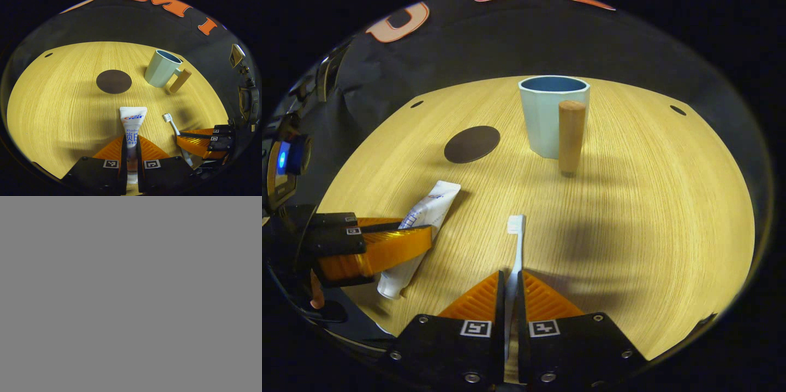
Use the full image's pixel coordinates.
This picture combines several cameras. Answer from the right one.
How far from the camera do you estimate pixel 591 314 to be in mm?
69

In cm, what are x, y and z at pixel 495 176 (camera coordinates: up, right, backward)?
(2.8, -3.5, -22.4)

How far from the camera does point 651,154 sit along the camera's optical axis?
0.736 feet

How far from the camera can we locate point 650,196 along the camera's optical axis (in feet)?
0.612

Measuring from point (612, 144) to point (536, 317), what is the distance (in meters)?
0.263

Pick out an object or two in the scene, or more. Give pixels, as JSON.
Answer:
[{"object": "cup", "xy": [551, 113]}, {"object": "white toothbrush", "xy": [517, 225]}, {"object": "coaster", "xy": [472, 144]}, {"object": "tube", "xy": [424, 218]}]

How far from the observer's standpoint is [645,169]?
0.210 m

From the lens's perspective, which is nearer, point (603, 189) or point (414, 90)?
point (603, 189)

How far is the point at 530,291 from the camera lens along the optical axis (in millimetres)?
107

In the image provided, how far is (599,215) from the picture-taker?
0.595 ft

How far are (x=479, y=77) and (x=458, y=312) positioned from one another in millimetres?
709

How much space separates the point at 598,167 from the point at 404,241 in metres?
0.236

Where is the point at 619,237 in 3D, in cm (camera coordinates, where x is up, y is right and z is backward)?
(-4.6, 10.0, -16.4)

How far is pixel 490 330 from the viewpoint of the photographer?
0.194ft

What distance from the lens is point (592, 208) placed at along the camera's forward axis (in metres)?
0.186

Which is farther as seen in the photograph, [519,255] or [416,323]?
[519,255]

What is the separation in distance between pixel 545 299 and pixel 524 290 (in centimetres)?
1.9

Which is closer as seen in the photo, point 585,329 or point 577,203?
point 585,329
